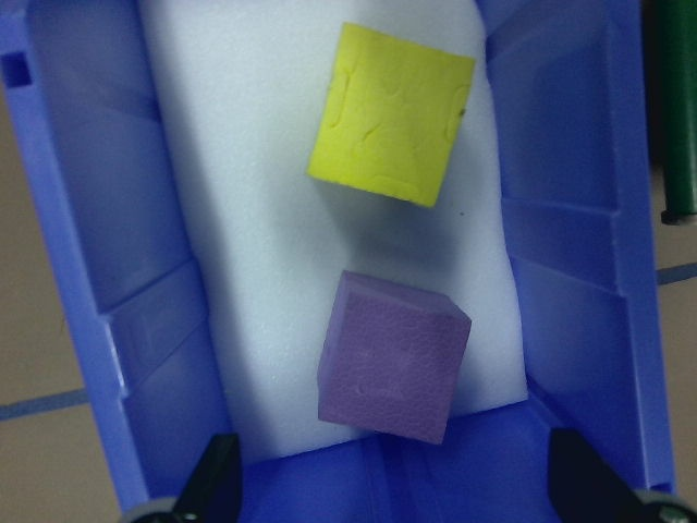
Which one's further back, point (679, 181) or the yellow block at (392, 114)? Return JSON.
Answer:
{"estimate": "point (679, 181)"}
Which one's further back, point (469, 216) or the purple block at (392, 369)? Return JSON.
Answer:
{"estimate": "point (469, 216)"}
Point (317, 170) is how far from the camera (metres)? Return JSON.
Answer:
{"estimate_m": 0.212}
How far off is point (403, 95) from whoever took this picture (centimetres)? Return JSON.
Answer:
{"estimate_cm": 20.9}
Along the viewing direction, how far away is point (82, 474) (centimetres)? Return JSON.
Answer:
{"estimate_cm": 32.1}
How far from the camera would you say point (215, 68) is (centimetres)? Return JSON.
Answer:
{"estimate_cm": 26.3}
